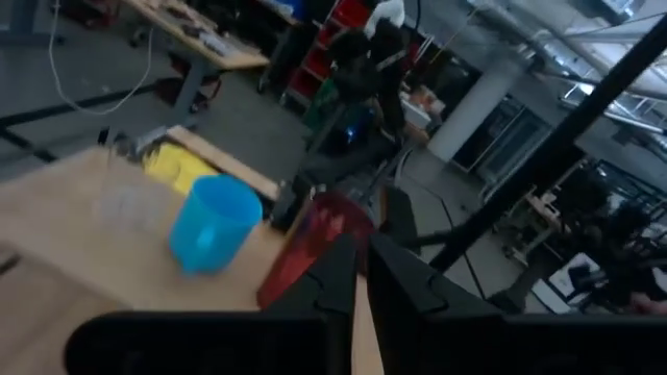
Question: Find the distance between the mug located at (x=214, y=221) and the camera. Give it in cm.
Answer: 36.2 cm

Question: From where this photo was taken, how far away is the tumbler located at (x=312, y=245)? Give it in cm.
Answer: 36.7 cm

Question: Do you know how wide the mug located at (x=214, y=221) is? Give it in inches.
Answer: 3.2 in

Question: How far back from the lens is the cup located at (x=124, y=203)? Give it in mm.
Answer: 418 mm

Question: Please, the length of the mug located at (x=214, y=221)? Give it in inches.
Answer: 4.7 in

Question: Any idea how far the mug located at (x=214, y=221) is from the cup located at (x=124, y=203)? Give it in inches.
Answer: 5.7 in

